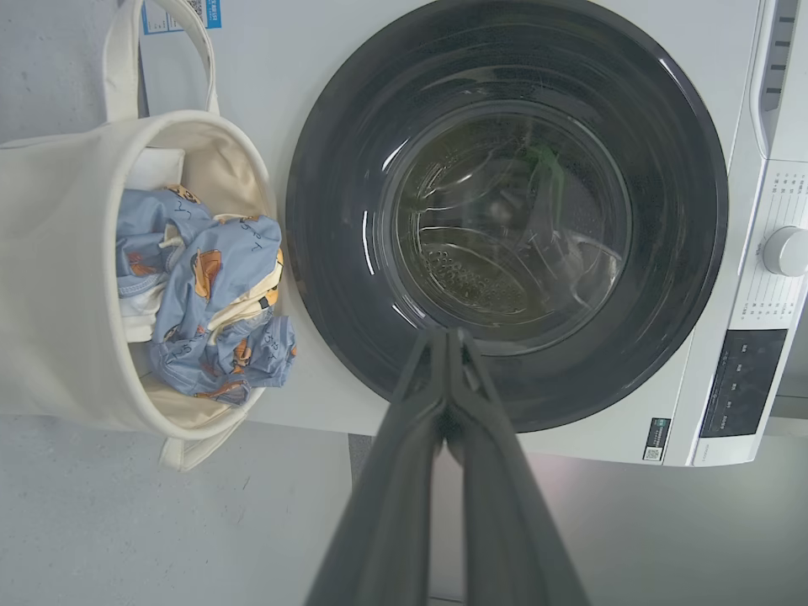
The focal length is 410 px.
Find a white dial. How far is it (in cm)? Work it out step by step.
Position in the image: (789, 250)
Endpoints: (781, 274), (793, 225)
Size in pixels = √((793 - 781)² + (274 - 225)²) = 50 px
Real size ≈ 5.8 cm
Distance = focal length · real size / size in pixels = 410 · 5.8 / 50 = 47.6 cm
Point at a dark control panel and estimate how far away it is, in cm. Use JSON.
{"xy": [741, 383], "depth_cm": 54.4}
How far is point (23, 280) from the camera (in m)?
0.294
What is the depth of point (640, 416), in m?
0.564
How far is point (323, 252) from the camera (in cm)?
49.3
